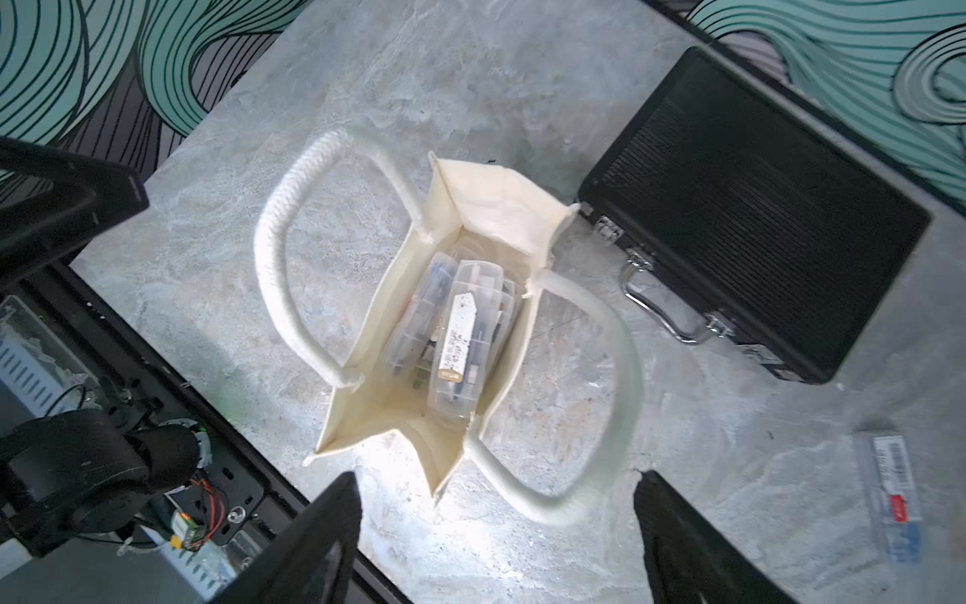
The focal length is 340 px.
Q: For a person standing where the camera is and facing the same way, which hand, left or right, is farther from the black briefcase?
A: left
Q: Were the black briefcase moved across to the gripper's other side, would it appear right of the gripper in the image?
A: no
